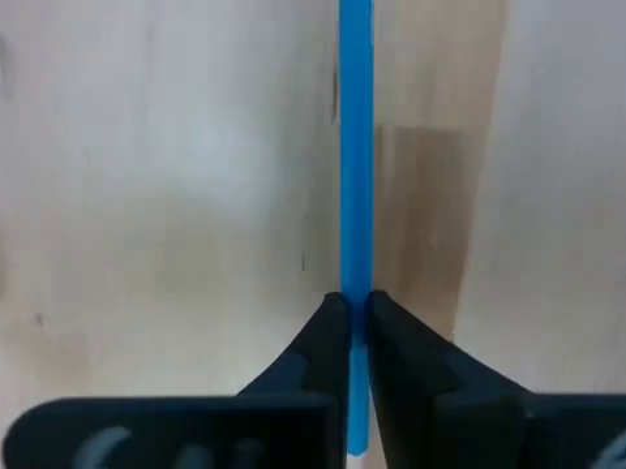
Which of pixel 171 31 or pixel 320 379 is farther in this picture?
pixel 171 31

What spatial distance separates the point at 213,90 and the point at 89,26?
0.033 meters

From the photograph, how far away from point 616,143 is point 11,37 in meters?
0.154

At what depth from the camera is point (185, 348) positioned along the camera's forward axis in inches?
4.74

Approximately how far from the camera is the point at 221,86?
0.347 feet

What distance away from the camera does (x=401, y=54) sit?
0.103 m

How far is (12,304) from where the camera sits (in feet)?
0.389

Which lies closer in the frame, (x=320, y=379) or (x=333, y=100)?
(x=320, y=379)

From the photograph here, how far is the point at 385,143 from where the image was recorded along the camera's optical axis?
0.108 meters

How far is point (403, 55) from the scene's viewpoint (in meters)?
0.103

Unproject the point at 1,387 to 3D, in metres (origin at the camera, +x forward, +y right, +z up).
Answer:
(0.124, -0.092, -0.045)

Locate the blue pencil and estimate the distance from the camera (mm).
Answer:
(354,155), 103 mm

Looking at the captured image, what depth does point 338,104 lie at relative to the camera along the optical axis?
0.106 meters

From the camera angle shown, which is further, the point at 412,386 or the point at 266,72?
the point at 266,72

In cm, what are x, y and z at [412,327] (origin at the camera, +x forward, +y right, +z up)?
(8.3, 2.0, -1.8)

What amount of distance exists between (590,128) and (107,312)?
13.8 cm

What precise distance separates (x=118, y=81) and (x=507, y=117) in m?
0.098

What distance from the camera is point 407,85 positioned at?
10.5 cm
